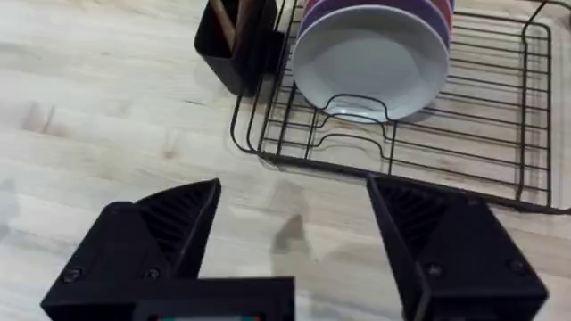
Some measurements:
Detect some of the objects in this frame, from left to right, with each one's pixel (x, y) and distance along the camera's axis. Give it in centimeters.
1. wooden utensil: [227, 28], 38.9 cm
2. black utensil holder: [240, 70], 37.2 cm
3. white bowl: [359, 63], 38.5 cm
4. black wire dish rack: [494, 134], 43.1 cm

